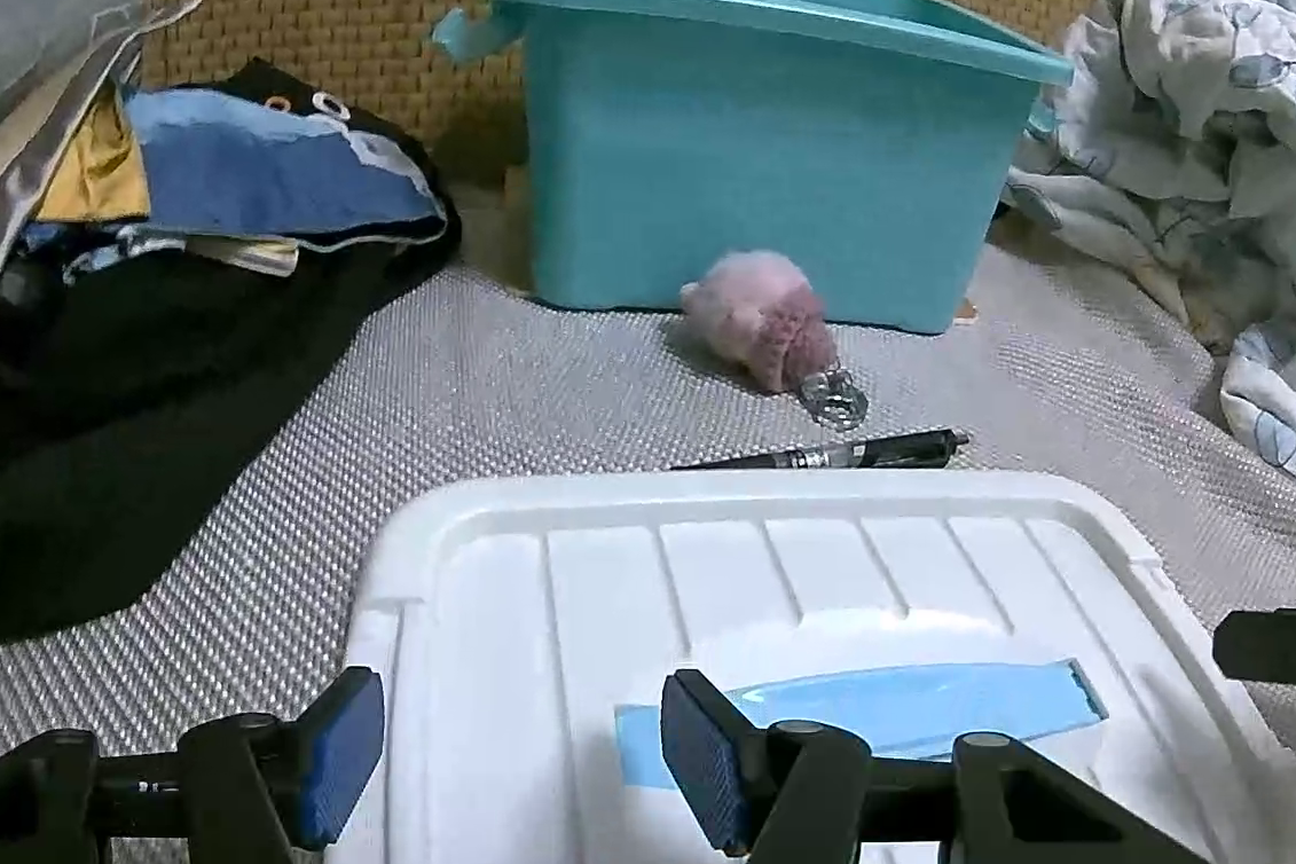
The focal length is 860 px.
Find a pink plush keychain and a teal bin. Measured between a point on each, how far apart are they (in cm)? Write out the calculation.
Pink plush keychain: at (762, 324), depth ≈ 31.7 cm
Teal bin: at (762, 170), depth ≈ 33.5 cm
Gap across the image ≈ 7.1 cm
Depth gap = 33.5 − 31.7 = 1.8 cm
Straight-line distance = √(gap across the image² + depth gap²) = √(7.1² + 1.8²) = 7.3 cm
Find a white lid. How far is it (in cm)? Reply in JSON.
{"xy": [762, 582], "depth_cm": 23.1}
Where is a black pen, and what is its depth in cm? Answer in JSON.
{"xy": [831, 456], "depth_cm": 28.9}
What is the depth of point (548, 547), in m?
0.241
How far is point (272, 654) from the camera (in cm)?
22.0
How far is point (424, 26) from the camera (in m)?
0.503
